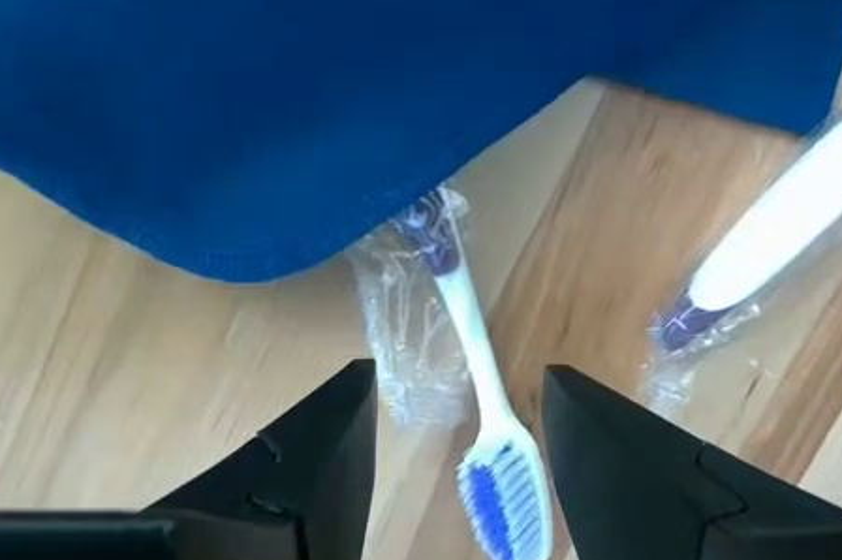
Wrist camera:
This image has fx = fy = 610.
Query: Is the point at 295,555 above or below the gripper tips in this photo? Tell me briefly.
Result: The point at 295,555 appears below the gripper tips in the photo.
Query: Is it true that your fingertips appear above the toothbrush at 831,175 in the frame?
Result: No.
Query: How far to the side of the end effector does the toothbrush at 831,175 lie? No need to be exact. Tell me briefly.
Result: 0.08 m to the right, more or less.
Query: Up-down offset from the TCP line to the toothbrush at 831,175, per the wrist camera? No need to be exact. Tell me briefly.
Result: Shift 0.04 m up to line up.
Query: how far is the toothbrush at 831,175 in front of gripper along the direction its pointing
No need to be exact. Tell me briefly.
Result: Looks like 0.03 m.
